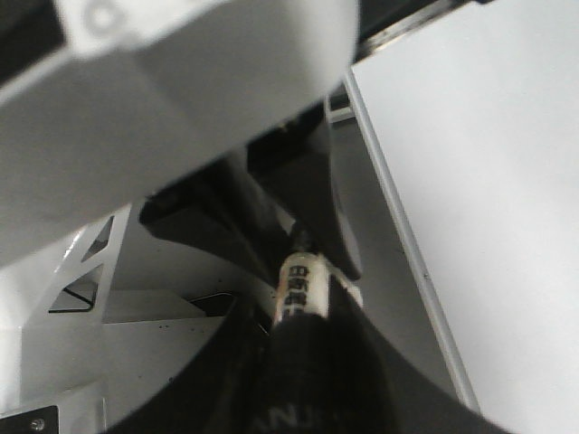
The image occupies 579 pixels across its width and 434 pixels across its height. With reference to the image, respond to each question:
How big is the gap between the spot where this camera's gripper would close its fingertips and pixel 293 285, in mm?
14

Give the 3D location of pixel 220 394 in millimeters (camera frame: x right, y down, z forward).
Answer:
(-11, 30, 71)

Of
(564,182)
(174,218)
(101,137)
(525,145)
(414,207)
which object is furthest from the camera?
(414,207)

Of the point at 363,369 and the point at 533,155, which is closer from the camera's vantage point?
the point at 363,369

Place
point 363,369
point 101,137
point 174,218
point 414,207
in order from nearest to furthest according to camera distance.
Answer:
point 101,137
point 363,369
point 174,218
point 414,207

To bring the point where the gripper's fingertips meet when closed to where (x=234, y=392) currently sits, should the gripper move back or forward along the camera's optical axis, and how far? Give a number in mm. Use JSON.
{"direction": "back", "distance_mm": 44}

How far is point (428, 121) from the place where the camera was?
41.9cm

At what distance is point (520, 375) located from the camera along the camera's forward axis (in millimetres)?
341

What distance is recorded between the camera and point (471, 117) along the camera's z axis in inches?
14.90

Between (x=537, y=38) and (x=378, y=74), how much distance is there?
0.17 m

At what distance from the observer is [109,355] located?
550 millimetres

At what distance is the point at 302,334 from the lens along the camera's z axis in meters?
0.10

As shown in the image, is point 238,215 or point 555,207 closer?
point 238,215

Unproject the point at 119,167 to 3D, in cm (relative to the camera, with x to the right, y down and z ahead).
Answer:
(-2.3, -0.5, 6.0)

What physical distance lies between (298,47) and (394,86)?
43.1 cm

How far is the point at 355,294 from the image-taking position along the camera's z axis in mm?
162

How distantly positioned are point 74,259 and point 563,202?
0.43 metres

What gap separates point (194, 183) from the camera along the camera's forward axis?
5.01 inches

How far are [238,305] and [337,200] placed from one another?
56 mm

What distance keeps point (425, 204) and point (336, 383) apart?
0.36 metres

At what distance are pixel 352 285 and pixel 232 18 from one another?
0.13m

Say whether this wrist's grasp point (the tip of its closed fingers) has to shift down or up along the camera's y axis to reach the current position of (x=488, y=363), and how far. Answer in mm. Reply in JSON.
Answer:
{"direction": "down", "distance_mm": 96}

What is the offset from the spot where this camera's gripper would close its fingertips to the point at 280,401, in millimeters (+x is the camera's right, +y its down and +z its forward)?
(-4, 6, -30)

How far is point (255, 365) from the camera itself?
0.283 feet

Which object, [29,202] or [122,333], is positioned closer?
[29,202]

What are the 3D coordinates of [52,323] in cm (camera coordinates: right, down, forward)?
(-24.8, 12.3, 47.5)

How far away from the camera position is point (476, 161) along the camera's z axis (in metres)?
0.38
